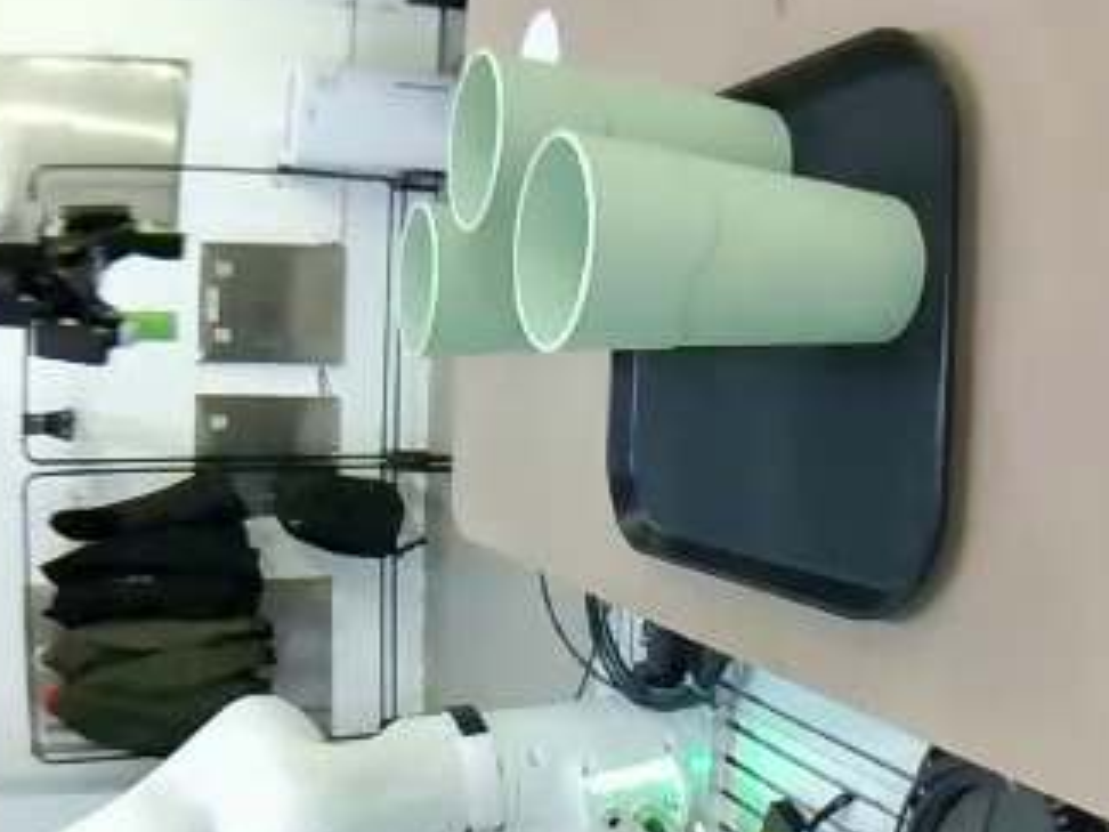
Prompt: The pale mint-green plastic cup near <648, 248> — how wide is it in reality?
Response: About 0.073 metres.

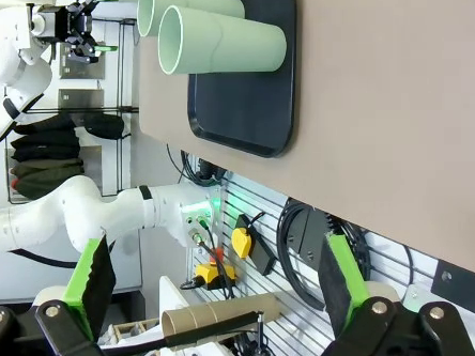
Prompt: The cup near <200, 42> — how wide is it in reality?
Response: About 0.073 metres.

